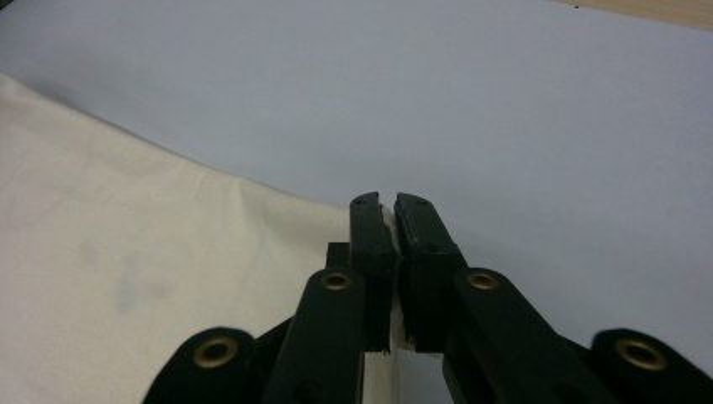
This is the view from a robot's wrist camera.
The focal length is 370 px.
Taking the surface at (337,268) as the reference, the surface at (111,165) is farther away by 0.118m.
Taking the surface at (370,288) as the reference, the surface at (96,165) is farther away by 0.117m.
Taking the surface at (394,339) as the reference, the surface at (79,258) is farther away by 0.083m.
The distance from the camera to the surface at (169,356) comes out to 0.143m.
